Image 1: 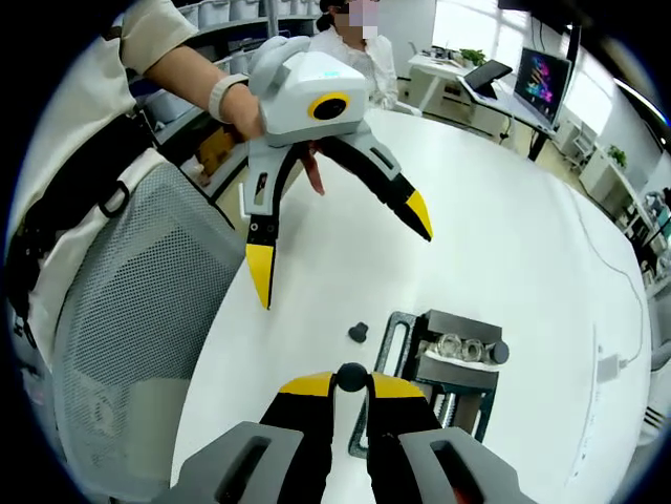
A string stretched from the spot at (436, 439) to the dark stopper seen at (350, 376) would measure 7.5 centimeters.
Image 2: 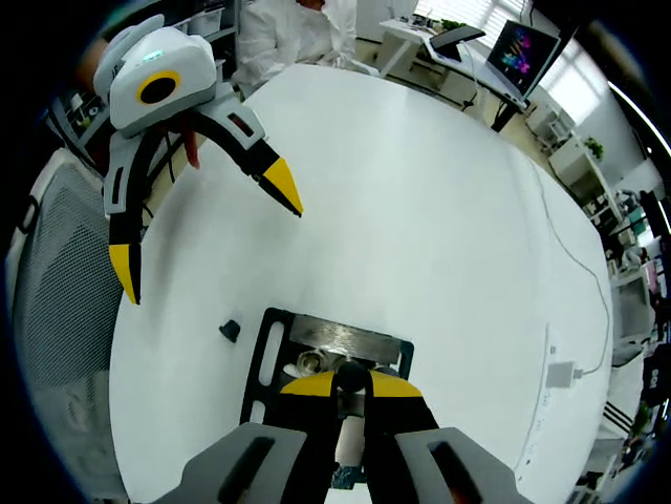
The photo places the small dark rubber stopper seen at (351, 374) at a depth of 11.7 centimeters.
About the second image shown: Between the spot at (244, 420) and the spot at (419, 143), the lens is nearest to the spot at (244, 420).
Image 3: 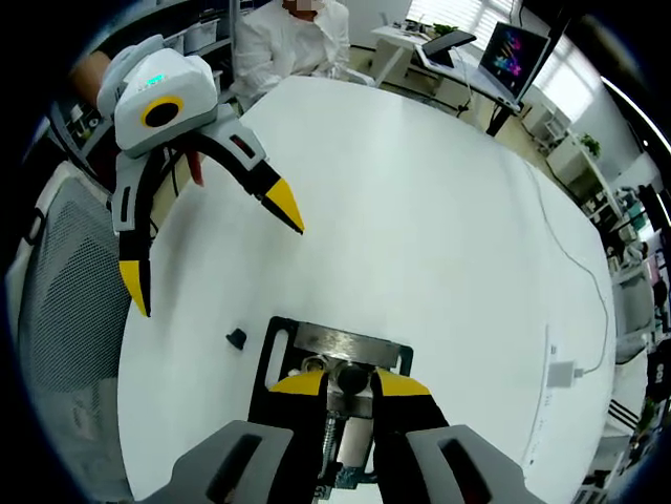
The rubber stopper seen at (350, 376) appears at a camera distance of 12.5 centimeters.
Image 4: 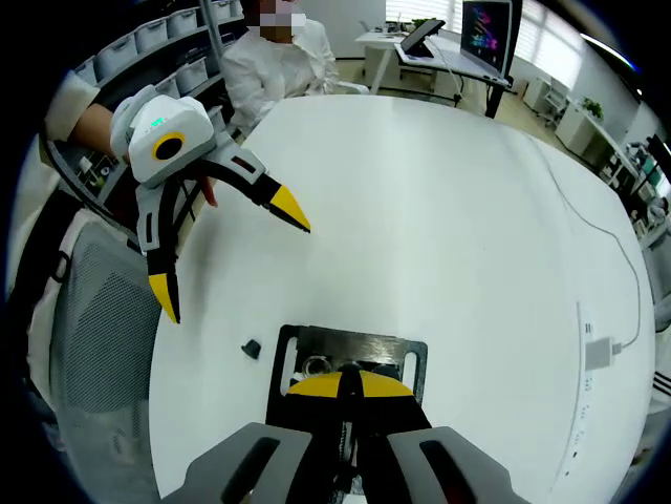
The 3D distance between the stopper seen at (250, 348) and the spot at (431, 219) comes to 23.8 centimeters.
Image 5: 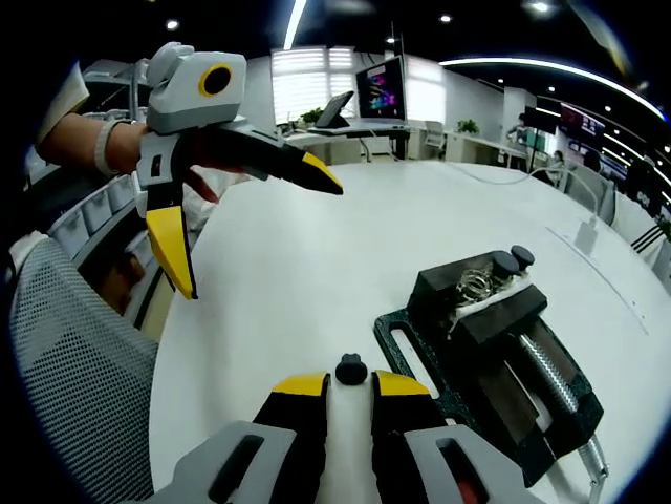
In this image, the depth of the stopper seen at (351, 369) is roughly 11.8 centimeters.
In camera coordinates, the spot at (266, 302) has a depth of 17.6 centimeters.
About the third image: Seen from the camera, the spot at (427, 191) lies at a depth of 27.6 centimeters.
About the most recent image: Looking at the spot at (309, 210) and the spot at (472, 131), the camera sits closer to the spot at (309, 210).
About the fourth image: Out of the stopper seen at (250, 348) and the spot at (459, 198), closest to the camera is the stopper seen at (250, 348).
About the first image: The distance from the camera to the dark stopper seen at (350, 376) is 11.7 centimeters.
